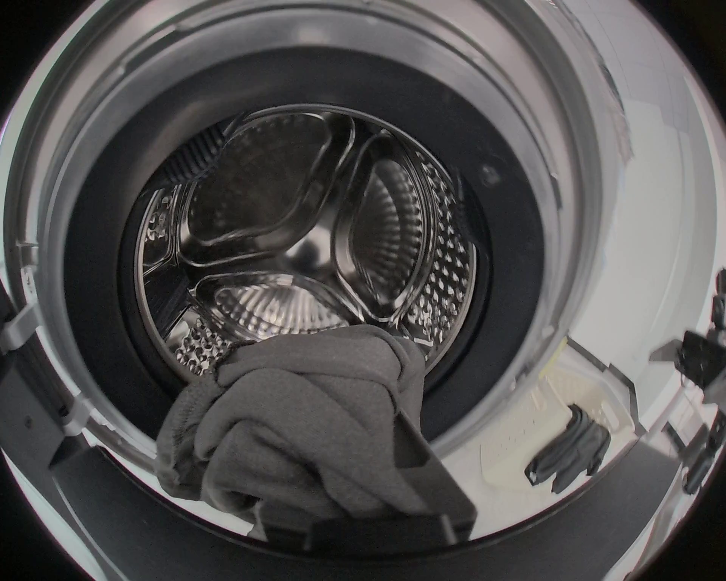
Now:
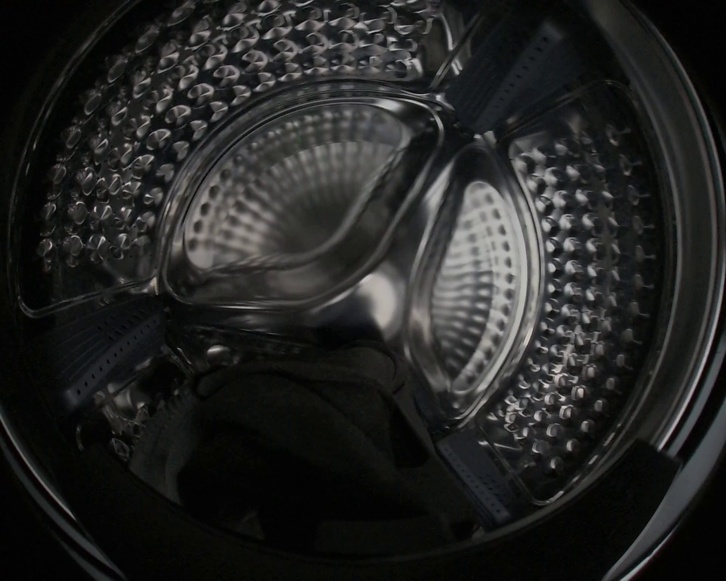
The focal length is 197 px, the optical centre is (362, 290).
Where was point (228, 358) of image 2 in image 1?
[229, 293]
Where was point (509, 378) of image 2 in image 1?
[419, 291]
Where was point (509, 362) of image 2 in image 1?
[419, 279]
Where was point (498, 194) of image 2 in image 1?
[401, 166]
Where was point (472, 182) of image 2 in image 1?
[379, 160]
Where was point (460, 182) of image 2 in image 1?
[369, 163]
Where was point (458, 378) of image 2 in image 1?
[380, 290]
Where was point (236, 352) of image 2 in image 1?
[234, 288]
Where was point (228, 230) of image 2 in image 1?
[219, 212]
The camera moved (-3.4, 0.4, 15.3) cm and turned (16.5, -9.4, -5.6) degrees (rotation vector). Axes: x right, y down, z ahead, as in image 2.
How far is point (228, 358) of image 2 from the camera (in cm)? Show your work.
In image 1: (229, 293)
Lens distortion: too large to triangulate
Depth by eye ≈ 20.6 cm
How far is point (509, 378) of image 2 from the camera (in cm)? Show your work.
In image 1: (419, 291)
Lens distortion: too large to triangulate
Depth by eye ≈ 23.5 cm
